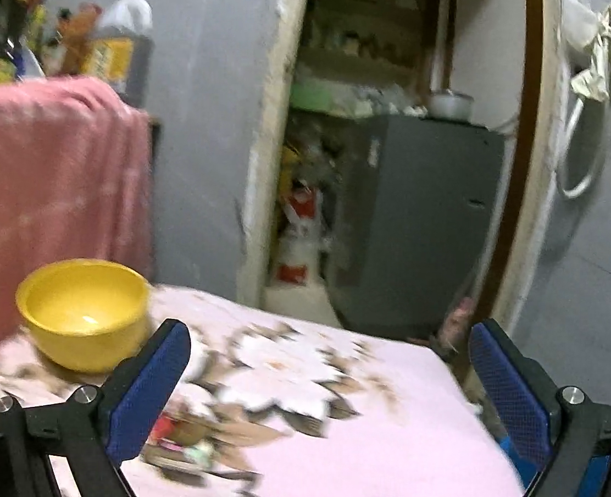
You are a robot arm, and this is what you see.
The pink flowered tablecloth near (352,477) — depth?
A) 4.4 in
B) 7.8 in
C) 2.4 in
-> B
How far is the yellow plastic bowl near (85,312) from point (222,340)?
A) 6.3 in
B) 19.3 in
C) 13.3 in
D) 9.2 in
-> A
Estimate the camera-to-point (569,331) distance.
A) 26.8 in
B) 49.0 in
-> A
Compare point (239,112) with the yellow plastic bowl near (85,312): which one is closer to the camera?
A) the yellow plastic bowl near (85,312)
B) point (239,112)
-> A
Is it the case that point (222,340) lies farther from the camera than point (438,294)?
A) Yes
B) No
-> B
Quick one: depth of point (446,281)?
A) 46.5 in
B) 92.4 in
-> A
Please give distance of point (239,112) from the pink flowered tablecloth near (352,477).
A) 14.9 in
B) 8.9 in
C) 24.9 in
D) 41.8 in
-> C
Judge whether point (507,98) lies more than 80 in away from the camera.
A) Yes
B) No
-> B
